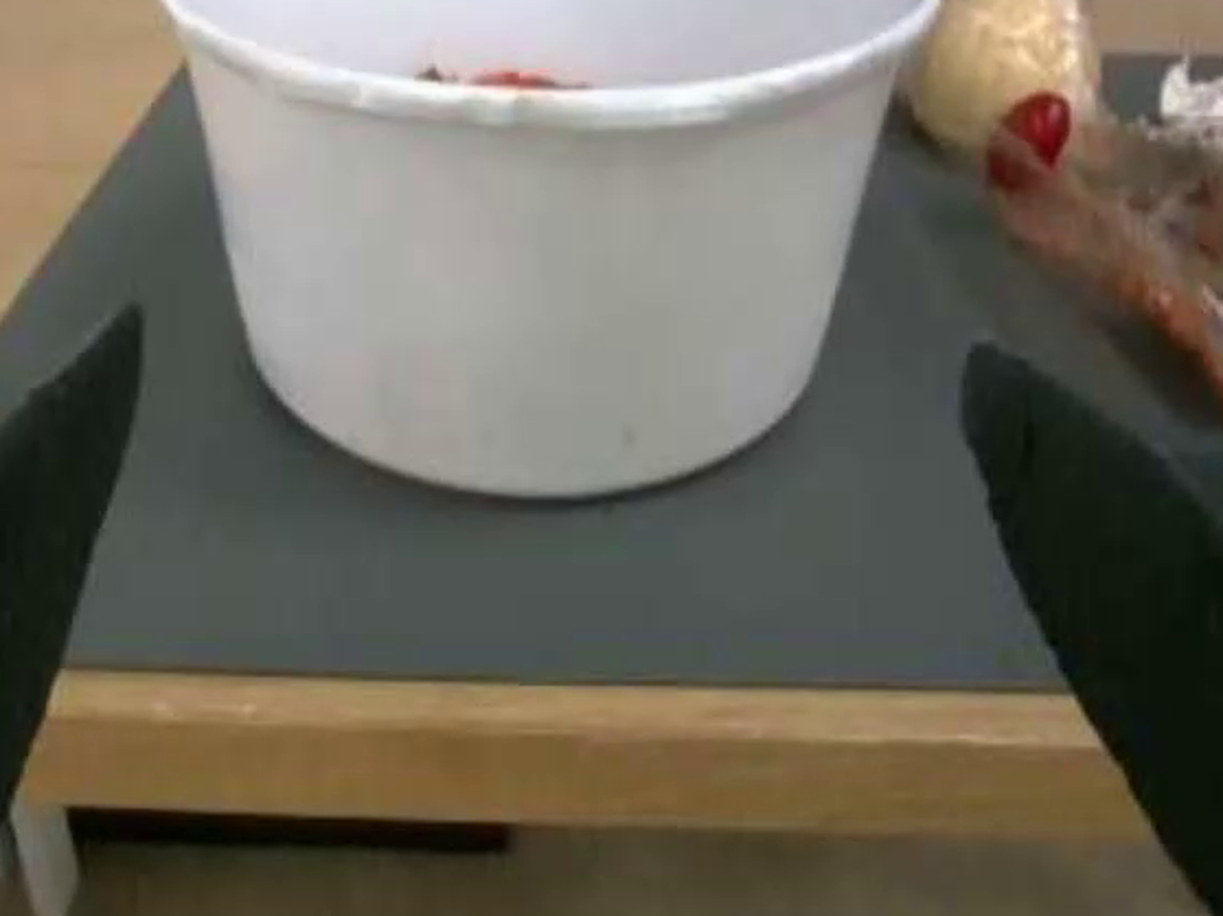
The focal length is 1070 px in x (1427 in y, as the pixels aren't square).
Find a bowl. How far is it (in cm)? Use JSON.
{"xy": [551, 198], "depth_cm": 23.7}
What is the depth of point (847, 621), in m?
0.257
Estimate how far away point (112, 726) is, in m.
0.250
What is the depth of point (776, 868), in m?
1.200
